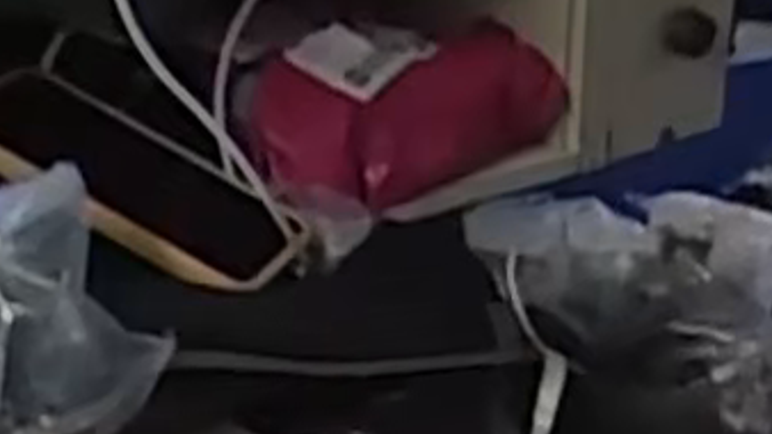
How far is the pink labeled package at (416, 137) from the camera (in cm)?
81.2
